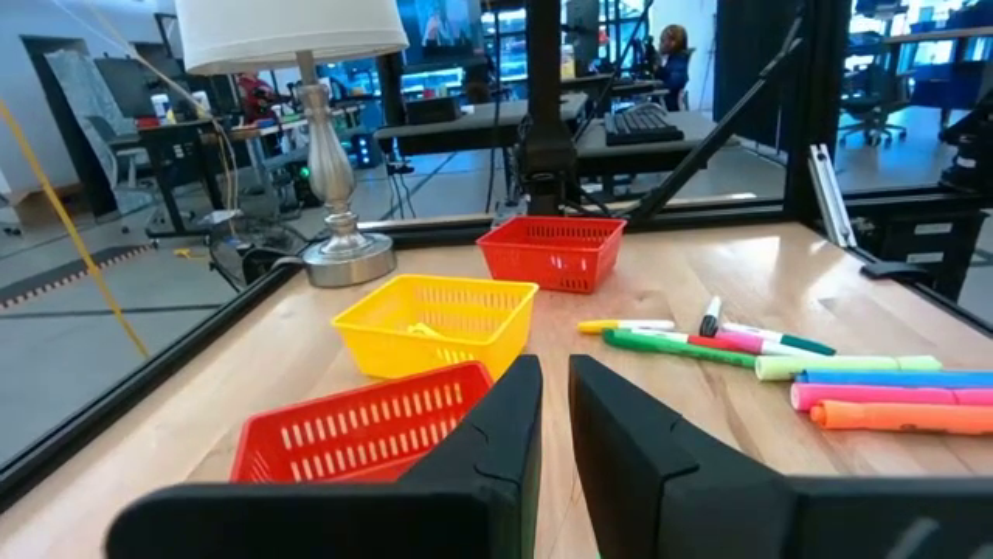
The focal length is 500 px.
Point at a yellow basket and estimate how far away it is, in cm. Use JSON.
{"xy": [411, 340], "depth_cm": 40.1}
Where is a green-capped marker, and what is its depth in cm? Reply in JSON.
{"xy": [618, 339], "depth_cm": 45.6}
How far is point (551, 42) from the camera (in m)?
0.609
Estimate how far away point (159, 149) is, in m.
3.522
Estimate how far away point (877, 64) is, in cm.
446.0
